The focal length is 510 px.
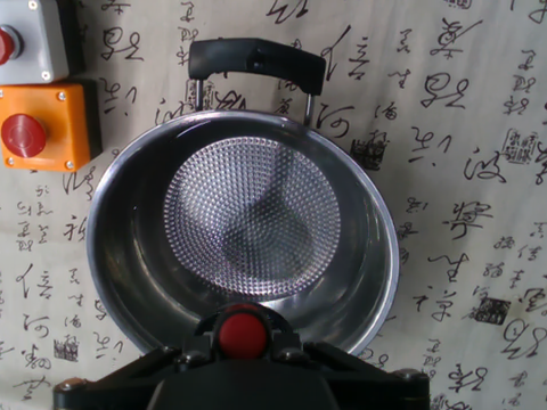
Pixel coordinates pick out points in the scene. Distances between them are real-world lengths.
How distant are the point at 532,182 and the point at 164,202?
1.196ft

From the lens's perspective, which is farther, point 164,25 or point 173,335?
point 173,335

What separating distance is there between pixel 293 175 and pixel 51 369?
40.7 cm

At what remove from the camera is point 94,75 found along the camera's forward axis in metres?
0.505

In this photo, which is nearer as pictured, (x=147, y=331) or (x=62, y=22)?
(x=62, y=22)

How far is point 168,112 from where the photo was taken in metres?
0.512

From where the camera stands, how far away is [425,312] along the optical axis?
0.569 m

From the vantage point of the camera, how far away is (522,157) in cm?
49.8

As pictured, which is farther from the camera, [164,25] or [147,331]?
[147,331]

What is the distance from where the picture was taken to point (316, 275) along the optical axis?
1.814 feet

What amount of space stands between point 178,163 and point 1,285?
0.281 metres

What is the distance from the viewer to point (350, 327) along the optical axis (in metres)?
0.501

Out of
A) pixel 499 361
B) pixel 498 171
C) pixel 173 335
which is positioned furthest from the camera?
pixel 499 361

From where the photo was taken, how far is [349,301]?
0.524 m

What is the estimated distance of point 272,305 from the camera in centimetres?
57.0

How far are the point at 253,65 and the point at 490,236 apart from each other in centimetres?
30.7

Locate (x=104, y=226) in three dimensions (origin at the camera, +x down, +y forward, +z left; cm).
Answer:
(2.0, 47.5, 15.8)

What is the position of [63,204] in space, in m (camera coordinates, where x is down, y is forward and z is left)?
(-0.001, 0.560, 0.232)

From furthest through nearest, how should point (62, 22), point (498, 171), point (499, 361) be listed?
1. point (499, 361)
2. point (498, 171)
3. point (62, 22)

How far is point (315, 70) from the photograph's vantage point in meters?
0.384

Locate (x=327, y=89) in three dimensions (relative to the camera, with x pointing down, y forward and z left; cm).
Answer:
(-11.0, 49.1, -5.1)

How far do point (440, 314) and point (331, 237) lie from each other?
151 millimetres

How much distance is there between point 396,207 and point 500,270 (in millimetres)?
127
